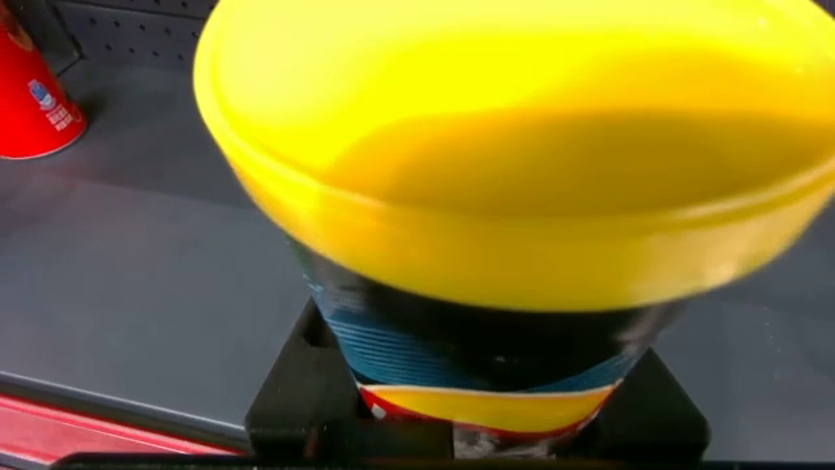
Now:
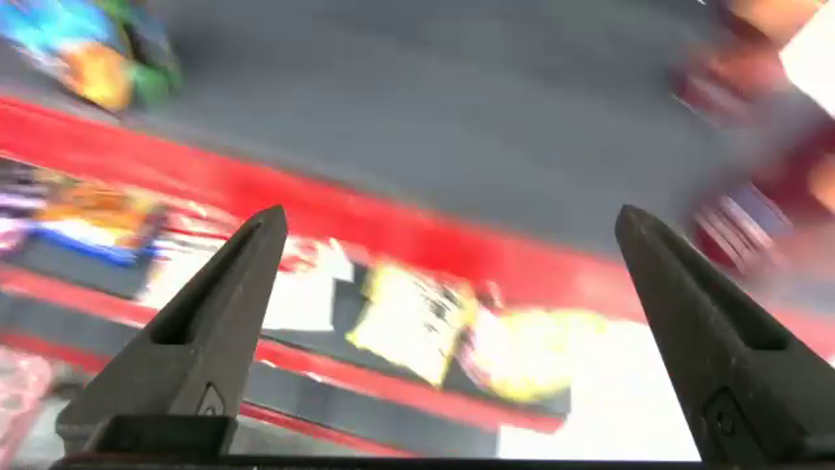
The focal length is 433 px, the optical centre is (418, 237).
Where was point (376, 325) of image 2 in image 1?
out of view
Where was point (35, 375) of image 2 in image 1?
out of view
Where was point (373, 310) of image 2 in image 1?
out of view
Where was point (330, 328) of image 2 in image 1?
out of view
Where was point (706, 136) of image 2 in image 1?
out of view
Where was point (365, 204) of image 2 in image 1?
out of view
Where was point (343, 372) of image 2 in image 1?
out of view
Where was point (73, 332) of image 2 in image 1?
out of view
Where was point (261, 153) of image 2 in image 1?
out of view
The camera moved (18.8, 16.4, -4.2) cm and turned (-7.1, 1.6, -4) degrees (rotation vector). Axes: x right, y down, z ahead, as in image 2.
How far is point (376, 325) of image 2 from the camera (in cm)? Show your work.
Match in image 1: out of view, so can't triangulate
Depth ~ 62.5 cm
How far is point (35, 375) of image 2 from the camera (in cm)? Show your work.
Match in image 1: out of view, so can't triangulate
Depth ~ 93.4 cm
